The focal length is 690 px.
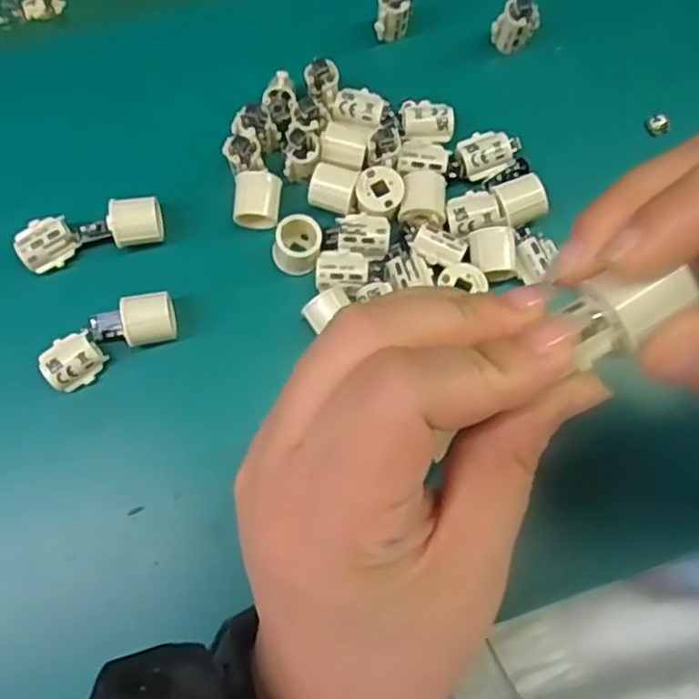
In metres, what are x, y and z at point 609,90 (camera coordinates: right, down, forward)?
(0.135, -0.135, 0.359)

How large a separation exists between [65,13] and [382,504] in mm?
308

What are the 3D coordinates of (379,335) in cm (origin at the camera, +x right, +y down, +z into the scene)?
(0.6, -0.3, 14.3)

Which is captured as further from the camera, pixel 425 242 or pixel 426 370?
pixel 425 242

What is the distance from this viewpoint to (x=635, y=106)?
36.2cm

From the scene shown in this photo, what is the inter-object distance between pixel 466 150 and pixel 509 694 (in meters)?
0.22

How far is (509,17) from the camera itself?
30.4 cm

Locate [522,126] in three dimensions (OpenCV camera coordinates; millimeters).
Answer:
(87, -111, 344)

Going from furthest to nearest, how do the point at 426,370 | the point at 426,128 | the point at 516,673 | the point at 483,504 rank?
1. the point at 426,128
2. the point at 516,673
3. the point at 483,504
4. the point at 426,370

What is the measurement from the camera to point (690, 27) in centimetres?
36.1

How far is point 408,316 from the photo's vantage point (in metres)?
0.15

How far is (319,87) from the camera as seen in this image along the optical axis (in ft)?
0.97

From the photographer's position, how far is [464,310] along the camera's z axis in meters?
0.15

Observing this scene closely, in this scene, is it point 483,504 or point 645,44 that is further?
point 645,44

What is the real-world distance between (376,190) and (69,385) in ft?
0.48

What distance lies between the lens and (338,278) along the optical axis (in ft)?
0.93

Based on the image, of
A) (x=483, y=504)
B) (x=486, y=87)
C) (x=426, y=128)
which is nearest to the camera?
(x=483, y=504)

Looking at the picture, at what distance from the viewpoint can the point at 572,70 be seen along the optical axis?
0.35 meters

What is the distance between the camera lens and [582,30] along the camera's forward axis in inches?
13.85

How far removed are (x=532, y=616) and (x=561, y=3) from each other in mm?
293

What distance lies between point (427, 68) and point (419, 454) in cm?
26.3

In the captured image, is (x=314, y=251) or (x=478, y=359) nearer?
(x=478, y=359)

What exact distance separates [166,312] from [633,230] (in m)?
0.19
